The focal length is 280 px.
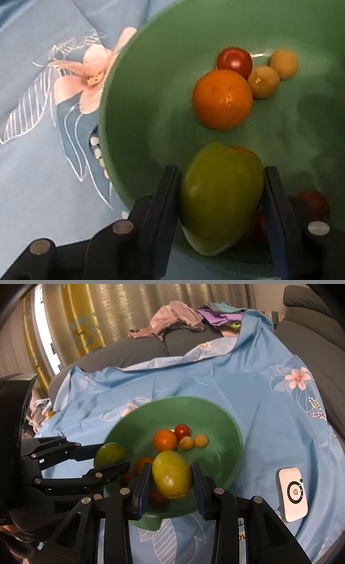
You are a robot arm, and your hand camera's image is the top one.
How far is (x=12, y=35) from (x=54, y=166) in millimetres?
272

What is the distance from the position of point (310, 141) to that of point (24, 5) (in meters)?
0.494

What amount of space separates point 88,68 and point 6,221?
17.4cm

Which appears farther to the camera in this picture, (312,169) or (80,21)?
(80,21)

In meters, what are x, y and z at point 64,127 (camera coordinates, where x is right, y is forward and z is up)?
(-0.095, 0.236, 0.009)

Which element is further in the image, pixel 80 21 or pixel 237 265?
pixel 80 21

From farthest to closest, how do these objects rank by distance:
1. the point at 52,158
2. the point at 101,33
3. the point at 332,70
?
1. the point at 101,33
2. the point at 52,158
3. the point at 332,70

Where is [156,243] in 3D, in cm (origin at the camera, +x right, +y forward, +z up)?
(-0.6, 7.9, -3.0)

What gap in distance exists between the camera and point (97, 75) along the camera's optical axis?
0.855ft

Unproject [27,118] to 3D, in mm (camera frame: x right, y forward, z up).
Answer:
(-147, 256, 17)

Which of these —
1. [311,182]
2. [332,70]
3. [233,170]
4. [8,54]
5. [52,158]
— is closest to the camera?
[233,170]

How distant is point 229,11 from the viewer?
0.205 meters

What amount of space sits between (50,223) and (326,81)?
0.264 m

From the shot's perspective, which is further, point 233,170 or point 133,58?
point 133,58

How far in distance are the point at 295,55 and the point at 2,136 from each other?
0.289 metres

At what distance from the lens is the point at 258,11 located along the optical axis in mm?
204

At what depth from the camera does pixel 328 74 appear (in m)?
0.205

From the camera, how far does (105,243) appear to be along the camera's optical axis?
75 mm

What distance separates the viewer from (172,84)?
219mm

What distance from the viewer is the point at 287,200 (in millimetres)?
88

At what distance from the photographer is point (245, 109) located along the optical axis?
0.649ft

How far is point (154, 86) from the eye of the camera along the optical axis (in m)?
0.206

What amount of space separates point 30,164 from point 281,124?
22.9cm
